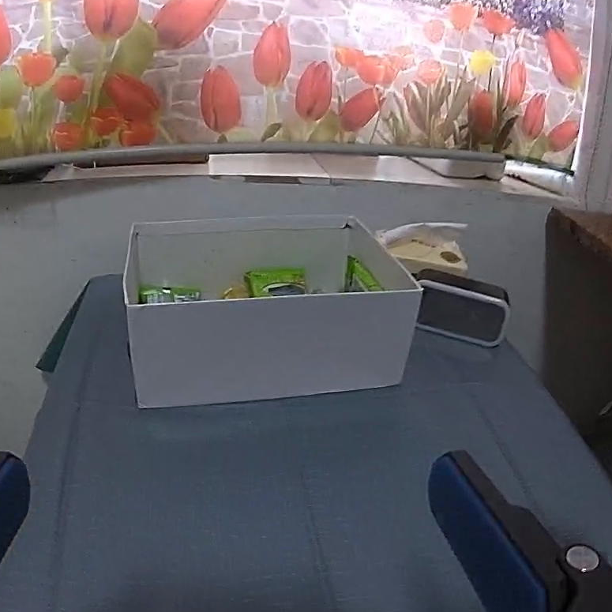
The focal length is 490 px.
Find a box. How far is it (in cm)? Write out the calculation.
Pixel: (270, 349)
Edge pixels: (126, 316), (420, 298)
Span in the image = sqrt((420 - 126)^2 + (316 - 298)^2) = 295 px
Actual span: about 28.1 cm
Depth = focal length * actual span / span in the image = 490 * 28.1 / 295 = 46.7 cm
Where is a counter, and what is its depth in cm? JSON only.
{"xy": [282, 558], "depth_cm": 33.6}
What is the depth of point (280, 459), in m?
0.427
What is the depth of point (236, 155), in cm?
85.1
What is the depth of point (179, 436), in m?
0.449
